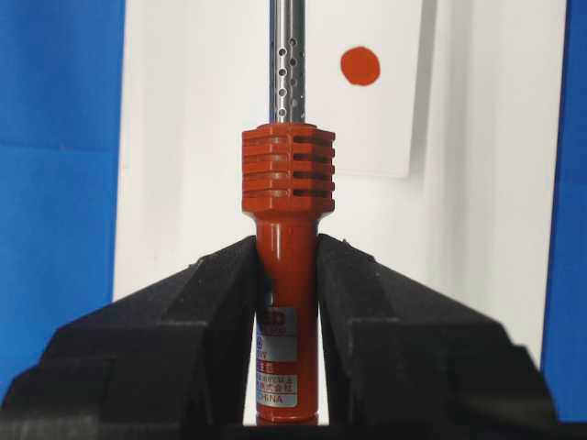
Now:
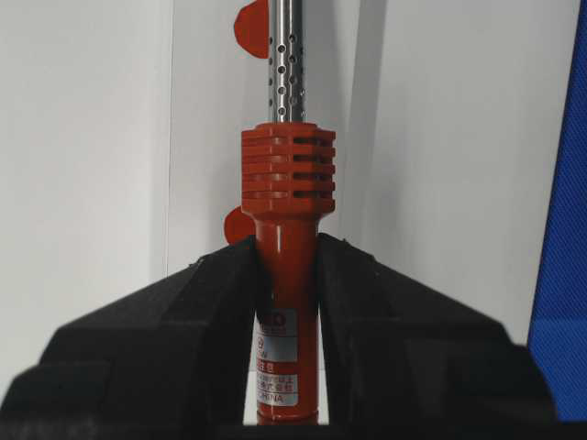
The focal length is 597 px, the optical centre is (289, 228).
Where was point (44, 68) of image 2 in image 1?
out of view
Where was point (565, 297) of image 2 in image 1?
[586, 162]
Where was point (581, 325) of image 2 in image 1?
out of view
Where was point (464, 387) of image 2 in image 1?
on the gripper
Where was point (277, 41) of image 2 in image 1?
moved
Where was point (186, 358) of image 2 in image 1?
on the gripper
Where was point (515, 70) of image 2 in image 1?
out of view
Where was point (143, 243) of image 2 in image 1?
hidden
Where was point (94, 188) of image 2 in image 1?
[255, 47]
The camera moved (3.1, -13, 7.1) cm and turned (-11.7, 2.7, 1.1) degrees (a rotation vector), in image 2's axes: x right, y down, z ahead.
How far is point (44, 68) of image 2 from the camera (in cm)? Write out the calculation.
In image 1: out of view, so can't triangulate
Estimated depth: about 18.1 cm
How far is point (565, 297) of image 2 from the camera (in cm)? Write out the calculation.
In image 1: (586, 162)
Lens distortion: small
With the camera's turn undone = (586, 162) rotated by (11.7, -2.7, -1.1) degrees = (562, 31)
Disparity in y = 31 - 297 = -266 px
Pixels from centre = 31 - 228 = -197 px
Depth = (focal length * move down - pixels from centre * move ahead) / disparity = (597 * (-13) - (-197) * 7.1) / (-266) = (-7761 - (-1398.7)) / (-266) = -6362.3 / (-266) = 23.9 cm
